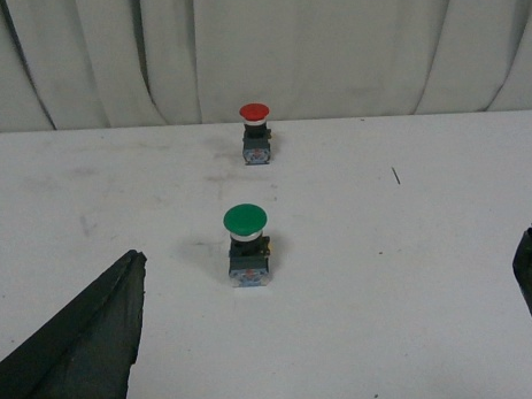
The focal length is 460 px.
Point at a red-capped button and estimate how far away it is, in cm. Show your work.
Pixel: (251, 112)
Edge pixels: (239, 112), (269, 112)
Size in the image = 269 - 239 = 30 px
Real size: about 3.8 cm
Distance = focal length * real size / size in the image = 460 * 3.8 / 30 = 58.3 cm
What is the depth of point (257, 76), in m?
0.655
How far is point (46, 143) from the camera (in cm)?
67.6
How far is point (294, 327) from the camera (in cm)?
39.4
